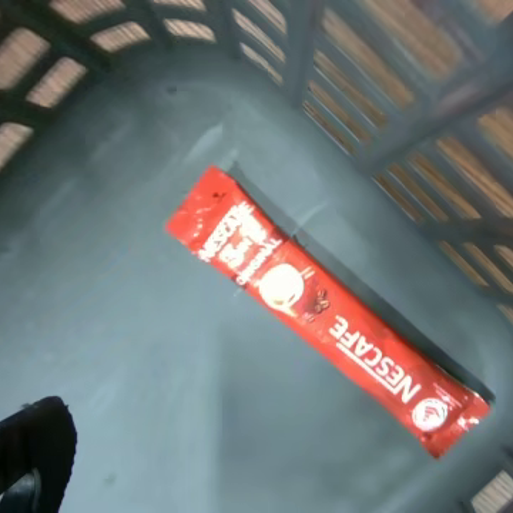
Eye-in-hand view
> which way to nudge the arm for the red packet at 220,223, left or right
Going by the photo, left.
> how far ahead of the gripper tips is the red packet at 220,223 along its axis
0.103 meters in the pointing direction.
